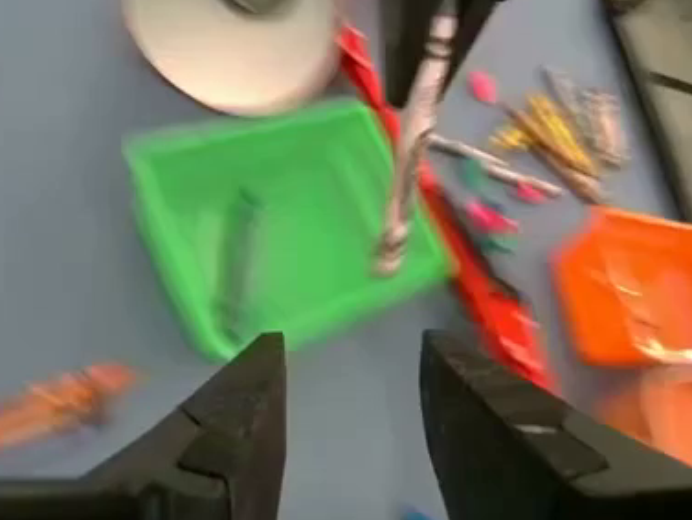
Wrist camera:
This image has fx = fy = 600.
[INFO] the spot at (454, 445) distance from lens: 9.0 centimeters
[INFO] true distance the spot at (15, 28) to the spot at (568, 456): 36.0 centimeters
[INFO] closer: the spot at (15, 28) or the spot at (568, 456): the spot at (568, 456)
[INFO] the spot at (390, 368) range from camera: 36.6 centimeters
[INFO] depth of the spot at (125, 423): 27.4 centimeters
[INFO] farther from viewpoint the spot at (413, 142) vs the spot at (322, 252): the spot at (322, 252)
[INFO] spatial distance the spot at (322, 252) to the spot at (413, 142): 19.8 centimeters
[INFO] 3D dist the spot at (390, 368) to the spot at (125, 423): 16.1 centimeters
